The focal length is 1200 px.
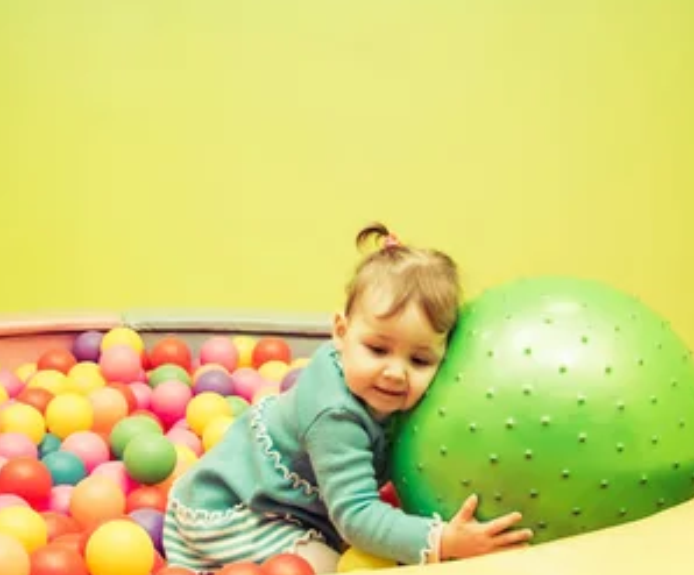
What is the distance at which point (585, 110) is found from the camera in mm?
3430

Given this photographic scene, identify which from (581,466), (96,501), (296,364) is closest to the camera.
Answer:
(581,466)

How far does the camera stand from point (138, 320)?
2605 millimetres

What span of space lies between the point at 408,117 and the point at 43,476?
6.19 feet

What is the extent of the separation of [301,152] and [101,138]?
0.57 metres

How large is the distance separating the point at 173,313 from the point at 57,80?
1.05m

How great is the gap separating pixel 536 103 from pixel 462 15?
32 centimetres

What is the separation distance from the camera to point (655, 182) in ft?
11.4

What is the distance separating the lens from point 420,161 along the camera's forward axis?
3.43 metres

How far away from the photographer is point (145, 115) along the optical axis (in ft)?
11.1

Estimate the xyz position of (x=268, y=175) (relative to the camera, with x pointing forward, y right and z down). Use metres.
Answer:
(3.43, -0.22, -0.32)

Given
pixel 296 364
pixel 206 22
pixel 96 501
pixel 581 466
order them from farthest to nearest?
pixel 206 22 → pixel 296 364 → pixel 96 501 → pixel 581 466

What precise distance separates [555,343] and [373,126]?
2.11m

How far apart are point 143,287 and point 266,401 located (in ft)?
6.32

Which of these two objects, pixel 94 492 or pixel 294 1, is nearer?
pixel 94 492

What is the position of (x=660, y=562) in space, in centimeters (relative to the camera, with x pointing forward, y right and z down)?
(109, 27, 24)

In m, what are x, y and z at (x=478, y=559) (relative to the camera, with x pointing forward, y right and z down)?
(1.08, 0.12, 0.24)

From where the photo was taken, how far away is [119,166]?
11.2 feet

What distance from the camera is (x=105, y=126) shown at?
3.39 m

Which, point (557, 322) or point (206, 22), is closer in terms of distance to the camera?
point (557, 322)

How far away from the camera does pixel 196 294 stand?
348 centimetres

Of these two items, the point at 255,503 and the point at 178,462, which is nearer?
the point at 255,503

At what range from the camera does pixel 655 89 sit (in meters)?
3.43
